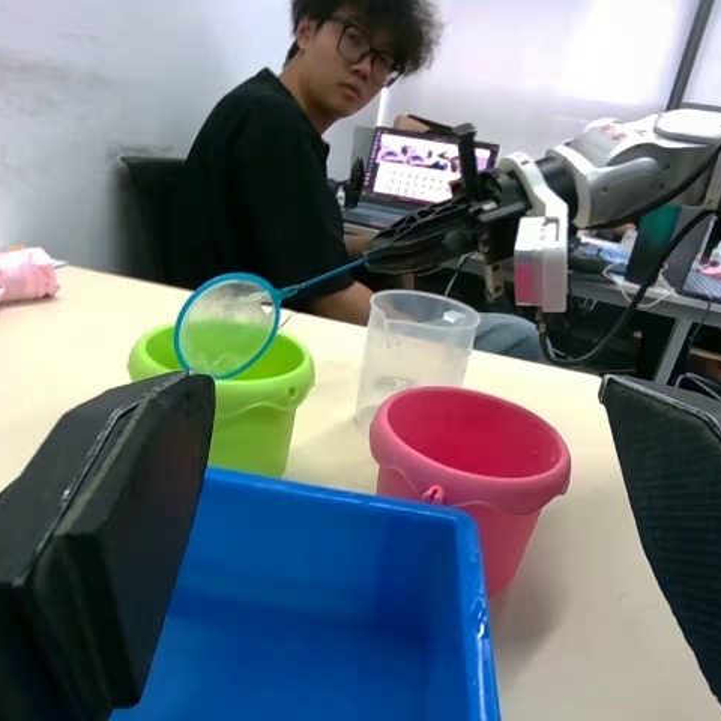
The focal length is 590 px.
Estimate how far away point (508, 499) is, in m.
0.288
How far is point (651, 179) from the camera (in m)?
0.391
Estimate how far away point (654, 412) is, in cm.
8.1
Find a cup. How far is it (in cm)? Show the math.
Position in the image: (421, 334)
Edges: (364, 358), (464, 372)
Size in pixels = sqrt((464 - 364)^2 + (372 - 358)^2) = 101 px
Physical size ≈ 7.7 cm
Depth = focal length * physical size / size in pixels = 590 * 7.7 / 101 = 45.0 cm
